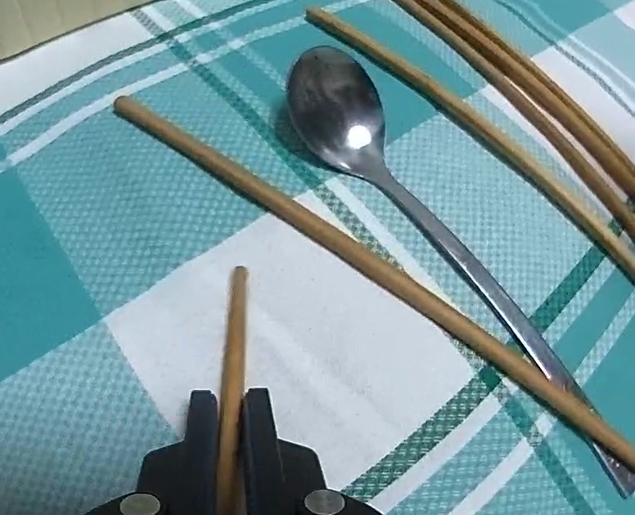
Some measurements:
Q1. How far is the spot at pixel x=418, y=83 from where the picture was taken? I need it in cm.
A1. About 18.6 cm.

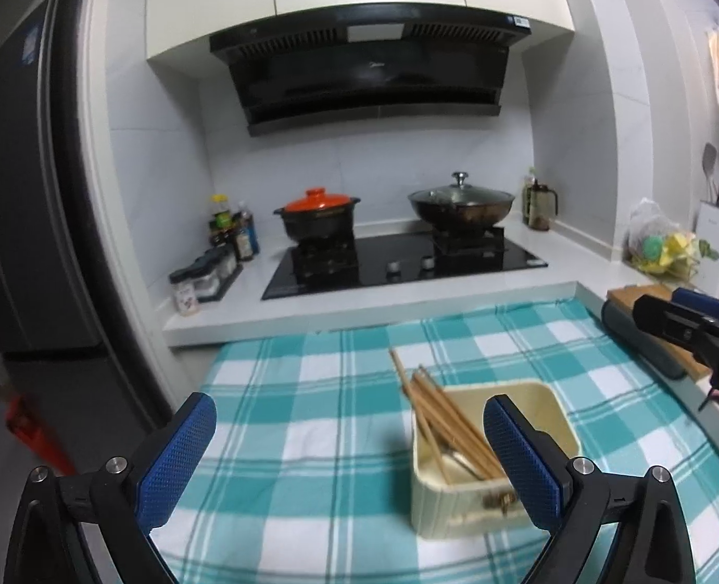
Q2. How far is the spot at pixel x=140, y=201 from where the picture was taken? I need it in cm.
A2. About 61.2 cm.

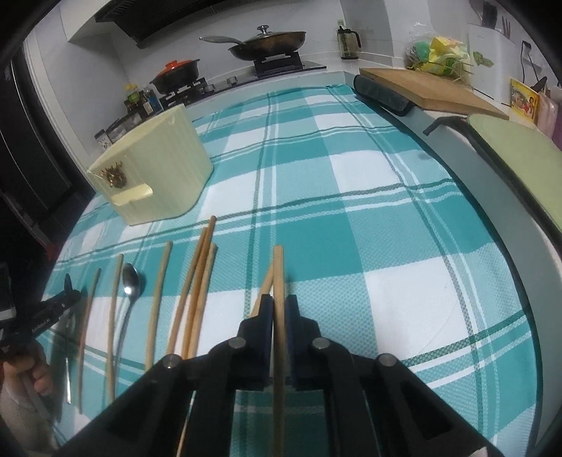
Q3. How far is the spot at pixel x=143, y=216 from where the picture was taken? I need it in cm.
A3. About 27.8 cm.

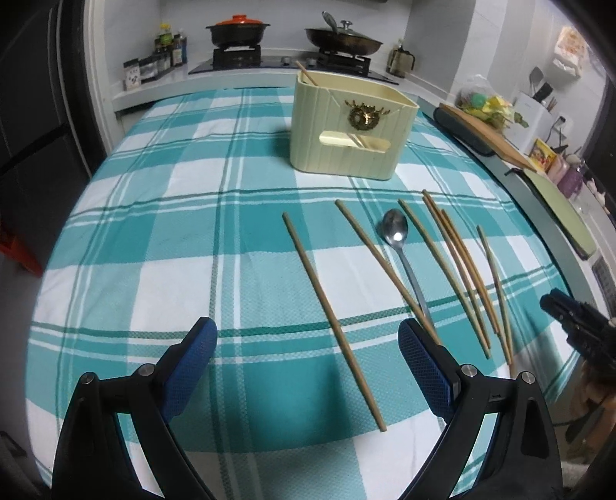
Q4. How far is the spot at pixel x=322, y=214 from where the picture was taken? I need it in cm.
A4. About 26.6 cm.

